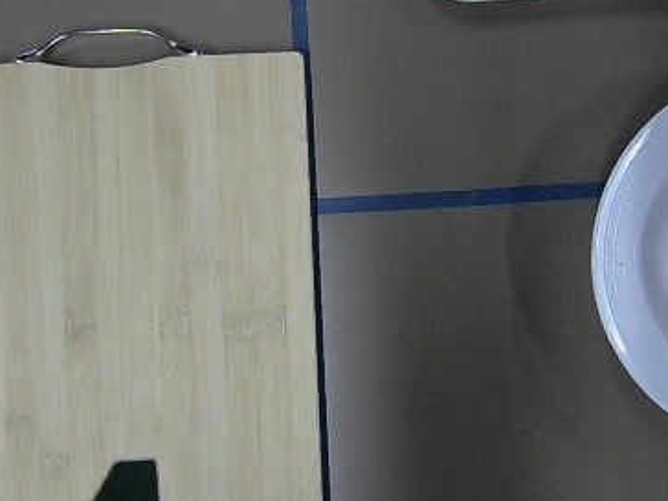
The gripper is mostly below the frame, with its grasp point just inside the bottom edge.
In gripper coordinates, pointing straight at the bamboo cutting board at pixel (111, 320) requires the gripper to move down.
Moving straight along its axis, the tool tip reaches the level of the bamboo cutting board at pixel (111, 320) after 35cm.
